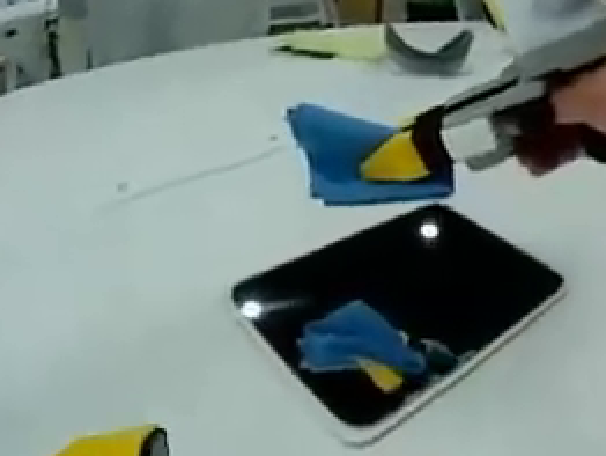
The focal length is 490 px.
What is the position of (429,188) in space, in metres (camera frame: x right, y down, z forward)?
(0.082, -0.026, 0.314)

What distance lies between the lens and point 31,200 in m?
0.512

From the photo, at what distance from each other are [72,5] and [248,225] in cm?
223.7

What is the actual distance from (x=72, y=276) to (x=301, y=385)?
23.3 cm

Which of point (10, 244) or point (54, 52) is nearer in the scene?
point (10, 244)

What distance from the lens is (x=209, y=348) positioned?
1.085 feet

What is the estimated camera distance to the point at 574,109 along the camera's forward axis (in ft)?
0.784

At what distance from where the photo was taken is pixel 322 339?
327 millimetres

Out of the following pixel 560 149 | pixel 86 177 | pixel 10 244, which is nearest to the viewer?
pixel 560 149

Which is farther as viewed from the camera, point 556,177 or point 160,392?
point 556,177

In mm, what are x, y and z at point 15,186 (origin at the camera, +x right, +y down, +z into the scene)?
(-369, -48, 540)

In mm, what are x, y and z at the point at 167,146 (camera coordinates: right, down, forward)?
(-176, -100, 608)

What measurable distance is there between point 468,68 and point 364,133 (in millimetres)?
719

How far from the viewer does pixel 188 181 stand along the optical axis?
0.529 metres

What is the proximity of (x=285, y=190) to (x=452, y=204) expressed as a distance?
0.171 m

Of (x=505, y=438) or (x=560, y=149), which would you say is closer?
(x=505, y=438)

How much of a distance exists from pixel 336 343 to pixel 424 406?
0.240 ft

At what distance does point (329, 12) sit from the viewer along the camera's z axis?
11.431 feet

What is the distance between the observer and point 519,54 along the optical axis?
0.246 metres

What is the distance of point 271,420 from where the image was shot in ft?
0.919

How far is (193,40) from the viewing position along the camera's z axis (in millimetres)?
1108

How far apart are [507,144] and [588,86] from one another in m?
0.064

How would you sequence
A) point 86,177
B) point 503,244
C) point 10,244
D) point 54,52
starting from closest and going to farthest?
point 503,244, point 10,244, point 86,177, point 54,52
